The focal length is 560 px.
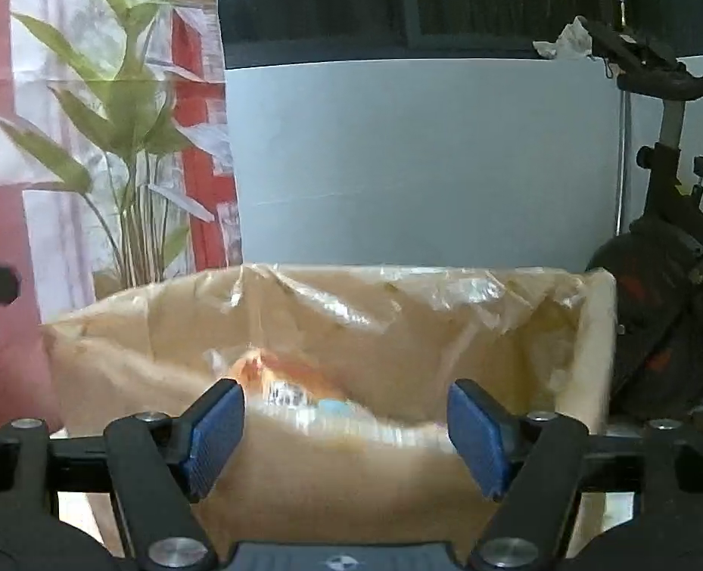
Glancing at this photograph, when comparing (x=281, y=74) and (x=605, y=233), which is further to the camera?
(x=605, y=233)

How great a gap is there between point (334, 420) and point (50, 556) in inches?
5.58

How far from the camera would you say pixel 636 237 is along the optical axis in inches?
48.93

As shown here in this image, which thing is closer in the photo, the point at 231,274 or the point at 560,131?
the point at 231,274

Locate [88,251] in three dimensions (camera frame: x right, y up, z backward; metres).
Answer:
(-0.355, 0.043, -0.703)

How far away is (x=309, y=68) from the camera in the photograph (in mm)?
1207

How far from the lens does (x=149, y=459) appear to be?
3.12 inches

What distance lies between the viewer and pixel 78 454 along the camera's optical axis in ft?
0.269

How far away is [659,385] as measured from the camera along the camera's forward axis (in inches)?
48.67

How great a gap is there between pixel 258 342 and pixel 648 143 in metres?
1.486

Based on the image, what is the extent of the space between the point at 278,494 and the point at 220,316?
0.796ft

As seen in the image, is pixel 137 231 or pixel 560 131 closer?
pixel 137 231

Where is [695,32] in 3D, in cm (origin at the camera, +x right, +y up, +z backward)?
(104.0, 74.2, -133.5)

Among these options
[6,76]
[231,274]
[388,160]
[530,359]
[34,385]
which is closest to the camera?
[530,359]

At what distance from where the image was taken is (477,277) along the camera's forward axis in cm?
36.8

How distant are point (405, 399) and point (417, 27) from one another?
126.6 centimetres

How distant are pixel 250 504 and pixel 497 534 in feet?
0.543

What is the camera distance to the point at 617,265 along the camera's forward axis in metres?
1.325

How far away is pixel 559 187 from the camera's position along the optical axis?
148.6cm

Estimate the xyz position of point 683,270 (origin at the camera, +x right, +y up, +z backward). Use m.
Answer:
(0.736, 0.024, -1.096)

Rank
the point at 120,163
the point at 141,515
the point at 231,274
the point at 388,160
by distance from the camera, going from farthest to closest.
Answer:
the point at 388,160, the point at 120,163, the point at 231,274, the point at 141,515

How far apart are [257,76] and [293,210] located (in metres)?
0.312

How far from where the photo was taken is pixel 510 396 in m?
0.358
